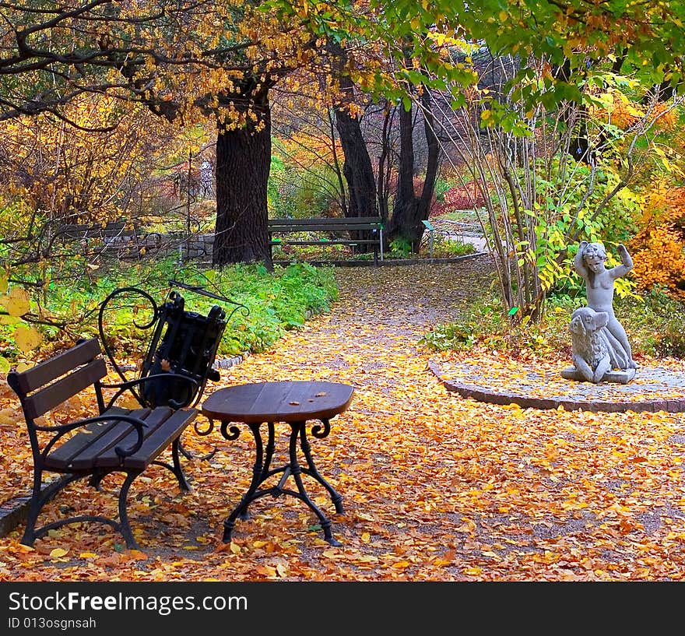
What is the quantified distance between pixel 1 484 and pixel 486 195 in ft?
22.2

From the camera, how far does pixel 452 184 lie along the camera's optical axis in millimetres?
28938

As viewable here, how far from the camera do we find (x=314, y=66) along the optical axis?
8.83 metres

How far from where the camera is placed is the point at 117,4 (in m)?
7.30

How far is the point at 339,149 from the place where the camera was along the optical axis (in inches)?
947

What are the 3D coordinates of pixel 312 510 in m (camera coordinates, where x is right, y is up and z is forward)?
(-0.14, -0.93, 4.30)

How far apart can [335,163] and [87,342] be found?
1907cm

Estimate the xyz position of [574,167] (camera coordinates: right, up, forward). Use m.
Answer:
(2.82, 1.82, 10.84)

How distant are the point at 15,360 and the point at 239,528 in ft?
15.0

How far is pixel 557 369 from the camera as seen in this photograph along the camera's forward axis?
8.84 m

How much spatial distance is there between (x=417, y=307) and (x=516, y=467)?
8185 mm

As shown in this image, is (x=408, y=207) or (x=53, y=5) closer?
(x=53, y=5)

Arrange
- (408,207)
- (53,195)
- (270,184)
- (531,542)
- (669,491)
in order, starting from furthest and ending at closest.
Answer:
(270,184)
(408,207)
(53,195)
(669,491)
(531,542)

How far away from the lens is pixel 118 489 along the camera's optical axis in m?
4.95

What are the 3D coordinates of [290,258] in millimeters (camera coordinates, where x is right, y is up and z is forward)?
(-1190, 1378, 20531)

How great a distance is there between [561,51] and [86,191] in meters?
5.71

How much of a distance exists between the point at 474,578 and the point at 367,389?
4646 mm

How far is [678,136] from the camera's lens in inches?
478

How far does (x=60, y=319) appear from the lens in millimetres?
5090

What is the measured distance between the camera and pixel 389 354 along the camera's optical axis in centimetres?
1023

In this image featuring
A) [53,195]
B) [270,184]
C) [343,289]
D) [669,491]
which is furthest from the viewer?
[270,184]

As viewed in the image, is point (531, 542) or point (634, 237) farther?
point (634, 237)
